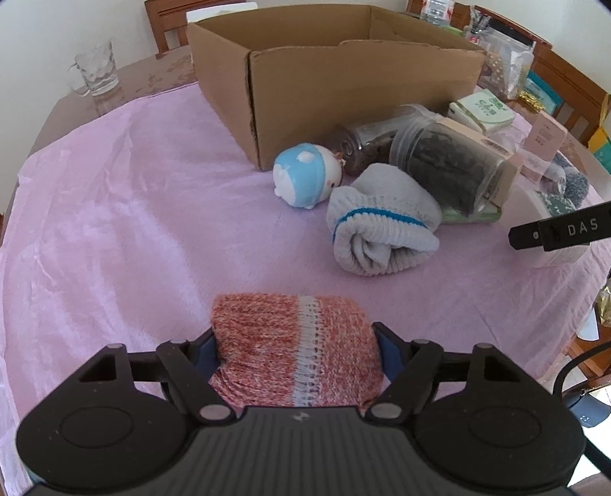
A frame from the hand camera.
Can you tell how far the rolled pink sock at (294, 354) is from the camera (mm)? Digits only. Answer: 116
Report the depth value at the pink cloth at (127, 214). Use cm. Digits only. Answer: 20.8
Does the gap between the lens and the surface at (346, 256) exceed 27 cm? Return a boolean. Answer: false
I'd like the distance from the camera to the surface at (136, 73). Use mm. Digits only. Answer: 430
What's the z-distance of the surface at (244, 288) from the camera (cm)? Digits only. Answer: 17.8
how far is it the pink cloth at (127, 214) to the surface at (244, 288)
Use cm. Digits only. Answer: 12.5
